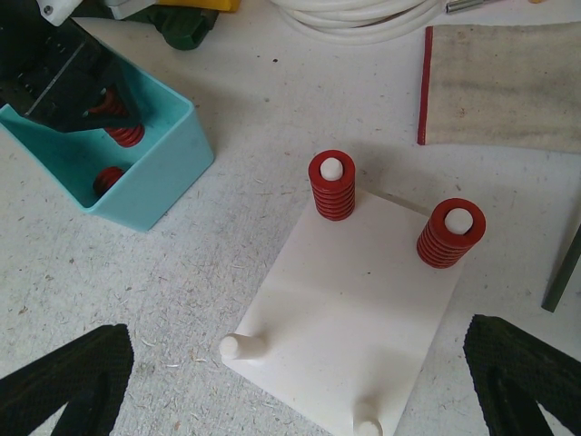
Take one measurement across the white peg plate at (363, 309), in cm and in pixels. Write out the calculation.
Physical size ~ 16.0 cm
Opposite edges: (293, 409), (418, 213)
Apparent size = sqrt((418 - 293)**2 + (409 - 213)**2) = 232 px
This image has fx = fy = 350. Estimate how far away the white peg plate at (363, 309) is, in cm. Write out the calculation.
Depth = focal length * physical size / apparent size = 350 * 16.0 / 232 = 24.1 cm
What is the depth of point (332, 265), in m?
0.255
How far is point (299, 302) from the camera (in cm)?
24.8
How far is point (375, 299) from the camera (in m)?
0.242
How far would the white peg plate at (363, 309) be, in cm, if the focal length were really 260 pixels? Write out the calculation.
Depth = focal length * physical size / apparent size = 260 * 16.0 / 232 = 17.9 cm
